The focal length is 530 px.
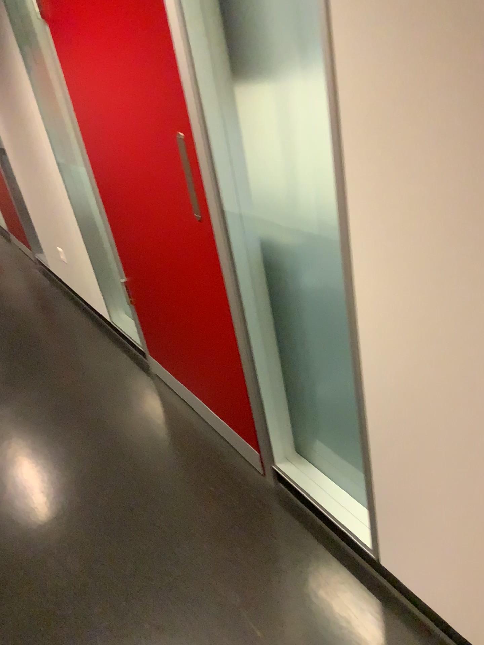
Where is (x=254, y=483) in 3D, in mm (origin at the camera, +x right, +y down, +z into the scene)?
(46, 567, 1800)

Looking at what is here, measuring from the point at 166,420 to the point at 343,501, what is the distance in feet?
3.04

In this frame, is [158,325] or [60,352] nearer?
[158,325]

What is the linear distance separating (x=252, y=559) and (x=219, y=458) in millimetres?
457

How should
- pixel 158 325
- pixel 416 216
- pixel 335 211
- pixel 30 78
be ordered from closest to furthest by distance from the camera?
pixel 416 216 → pixel 335 211 → pixel 158 325 → pixel 30 78

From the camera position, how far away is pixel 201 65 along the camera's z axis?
3.98 feet

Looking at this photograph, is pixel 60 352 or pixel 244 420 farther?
pixel 60 352

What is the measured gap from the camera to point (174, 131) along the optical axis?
1.36 meters

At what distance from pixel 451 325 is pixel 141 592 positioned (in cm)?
119

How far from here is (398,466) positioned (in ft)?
3.67

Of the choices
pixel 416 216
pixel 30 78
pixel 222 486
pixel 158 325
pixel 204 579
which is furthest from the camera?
pixel 30 78

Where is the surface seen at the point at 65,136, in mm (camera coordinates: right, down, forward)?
(-777, -796, 2371)

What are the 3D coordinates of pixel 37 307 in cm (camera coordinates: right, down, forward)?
(-134, -5, 354)

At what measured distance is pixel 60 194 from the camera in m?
2.75

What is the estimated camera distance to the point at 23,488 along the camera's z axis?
1.98 m

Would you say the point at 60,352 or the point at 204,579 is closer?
the point at 204,579

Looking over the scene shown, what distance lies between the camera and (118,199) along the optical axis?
77.8 inches

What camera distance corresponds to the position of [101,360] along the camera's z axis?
2760 millimetres

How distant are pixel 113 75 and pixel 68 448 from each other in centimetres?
141

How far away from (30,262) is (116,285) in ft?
7.00

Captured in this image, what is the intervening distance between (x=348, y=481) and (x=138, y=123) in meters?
1.19

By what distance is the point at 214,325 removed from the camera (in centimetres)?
167

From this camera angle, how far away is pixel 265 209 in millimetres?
1362
